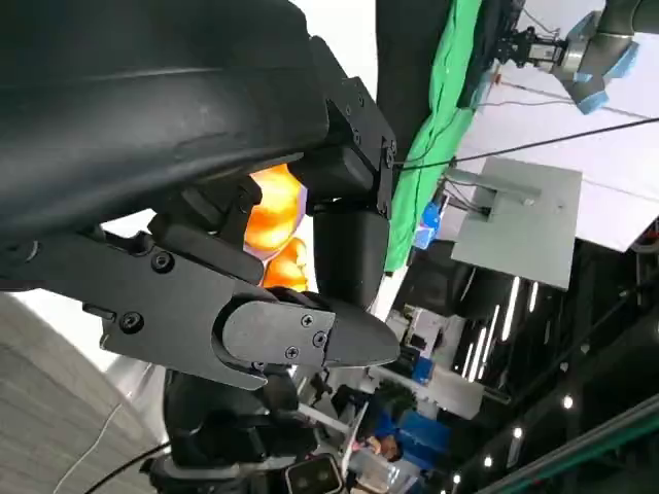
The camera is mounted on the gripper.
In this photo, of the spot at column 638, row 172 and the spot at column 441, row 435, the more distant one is the spot at column 441, row 435.
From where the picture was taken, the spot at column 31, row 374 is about 1.06 m away.
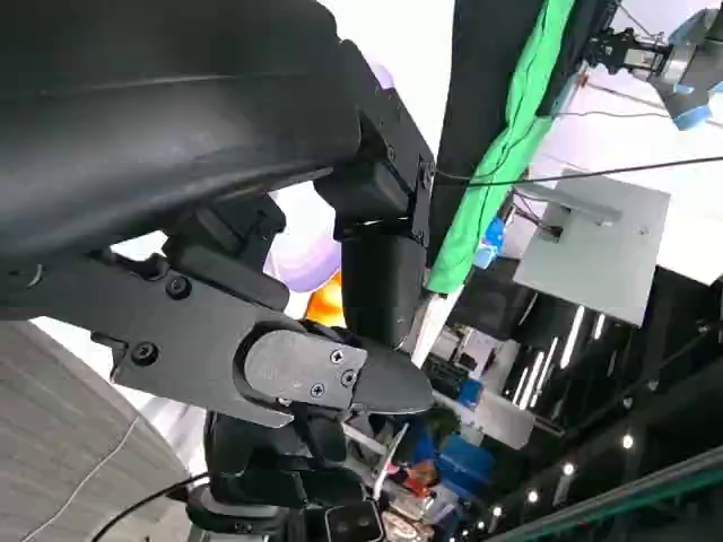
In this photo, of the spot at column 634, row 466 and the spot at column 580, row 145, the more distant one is the spot at column 634, row 466.
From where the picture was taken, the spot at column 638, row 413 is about 3.42 m away.
